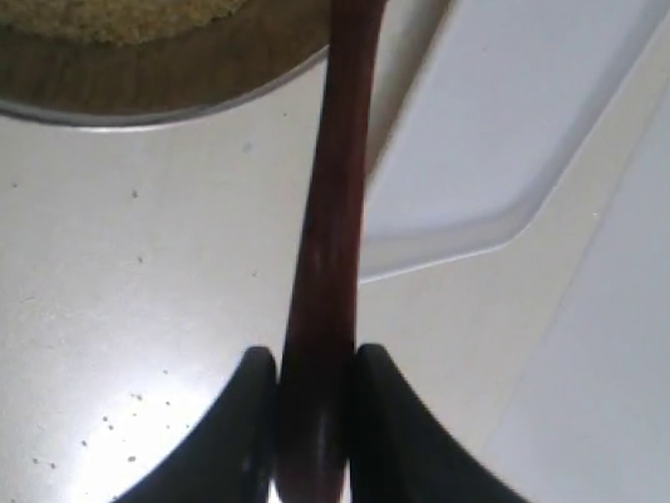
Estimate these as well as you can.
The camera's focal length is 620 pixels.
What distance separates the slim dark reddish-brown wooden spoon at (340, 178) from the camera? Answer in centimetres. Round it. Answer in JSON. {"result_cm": 11}
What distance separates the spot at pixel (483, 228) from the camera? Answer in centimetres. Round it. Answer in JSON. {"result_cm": 42}
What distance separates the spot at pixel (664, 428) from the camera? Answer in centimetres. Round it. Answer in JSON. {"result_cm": 63}
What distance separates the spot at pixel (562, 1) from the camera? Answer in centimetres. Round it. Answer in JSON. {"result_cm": 30}
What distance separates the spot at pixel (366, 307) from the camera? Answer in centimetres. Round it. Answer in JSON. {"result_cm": 39}
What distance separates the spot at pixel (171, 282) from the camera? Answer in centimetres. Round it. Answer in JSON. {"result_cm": 26}
